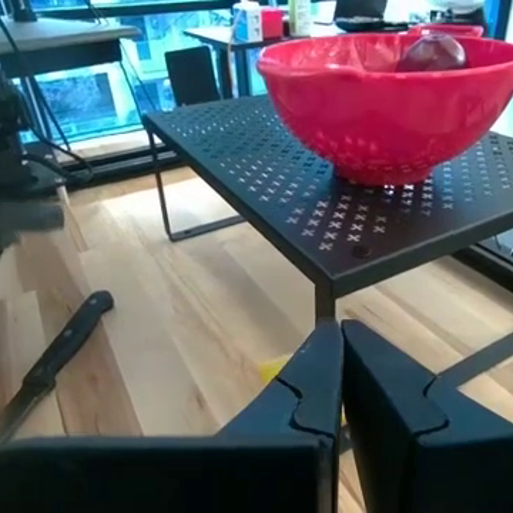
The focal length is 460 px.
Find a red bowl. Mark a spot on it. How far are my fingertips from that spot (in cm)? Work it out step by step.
Where the fingertips would meet: at (347, 336), depth ≈ 10.9 cm
Red bowl: at (392, 86), depth ≈ 20.6 cm
Ahead = object depth - fingertip depth = 20.6 - 10.9 = 9.7 cm
Right of the fingertips ≈ 2.9 cm
Down from the fingertips ≈ -9.5 cm
Total distance = sqrt(ahead^2 + right^2 + down^2) = sqrt(9.7^2 + 2.9^2 + (-9.5)^2) = 13.9 cm
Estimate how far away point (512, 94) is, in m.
0.234
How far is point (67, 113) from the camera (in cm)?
319.4
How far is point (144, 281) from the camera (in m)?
0.439
